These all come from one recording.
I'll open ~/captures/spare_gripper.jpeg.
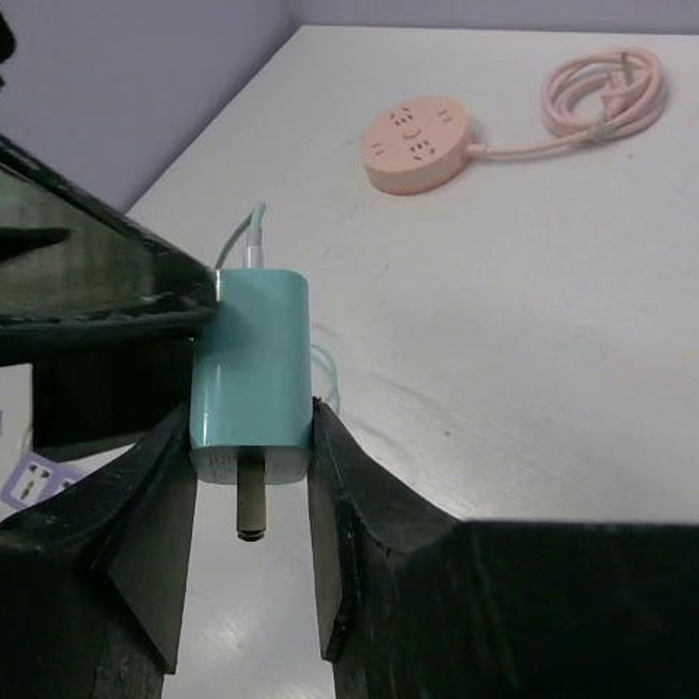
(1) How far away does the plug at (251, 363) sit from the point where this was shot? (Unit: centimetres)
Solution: It's 12.3 cm away.
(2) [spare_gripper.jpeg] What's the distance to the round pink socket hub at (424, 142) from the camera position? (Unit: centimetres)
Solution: About 51.4 cm.
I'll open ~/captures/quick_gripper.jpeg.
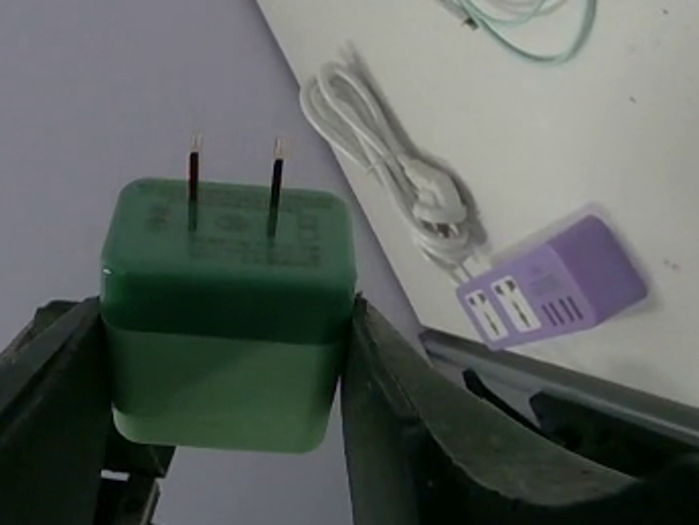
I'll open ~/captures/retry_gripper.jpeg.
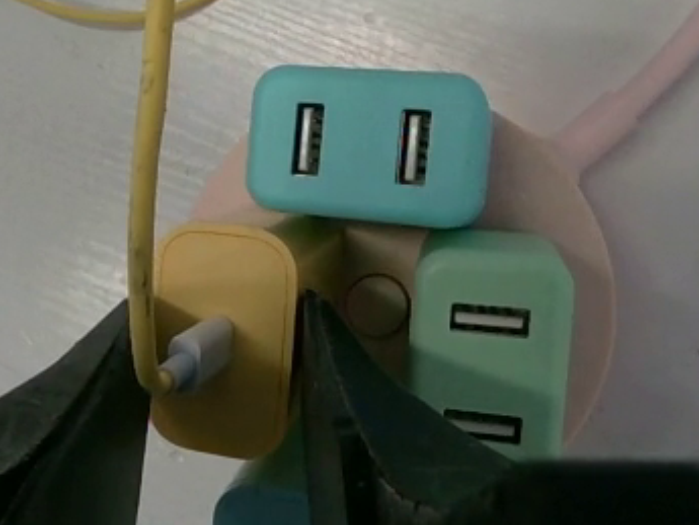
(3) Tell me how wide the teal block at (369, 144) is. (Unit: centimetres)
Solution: I'd estimate 2.5 cm.
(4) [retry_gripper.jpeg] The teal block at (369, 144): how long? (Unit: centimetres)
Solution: I'd put the teal block at (369, 144) at 4.0 cm.
